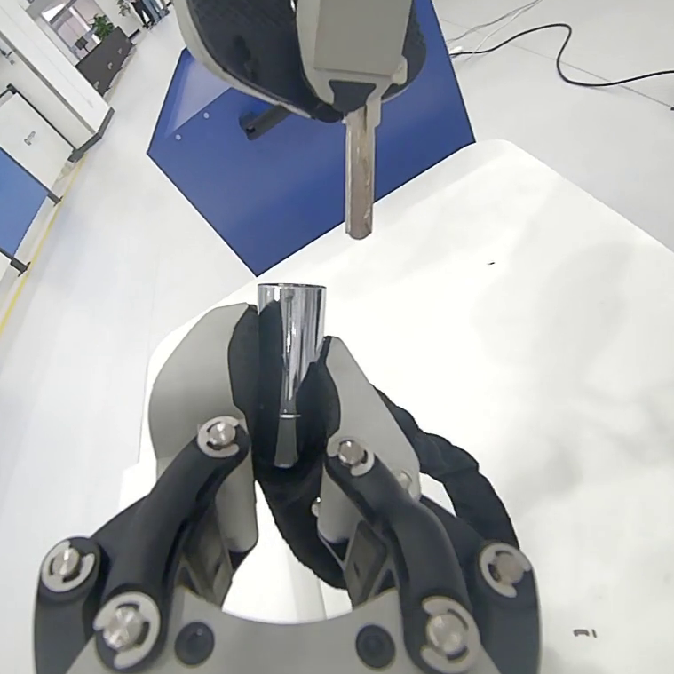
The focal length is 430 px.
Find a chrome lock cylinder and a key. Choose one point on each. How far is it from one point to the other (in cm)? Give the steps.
Chrome lock cylinder: pixel (292, 332), depth ≈ 11.2 cm
Key: pixel (360, 171), depth ≈ 10.5 cm
Gap in the image plane ≈ 4.3 cm
Depth gap = 11.2 - 10.5 = 0.7 cm
Total distance = √(gap in the image plane² + depth gap²) = √(4.3² + 0.7²) = 4.4 cm
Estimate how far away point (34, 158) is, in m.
5.063
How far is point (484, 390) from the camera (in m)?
0.360
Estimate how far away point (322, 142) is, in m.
0.596
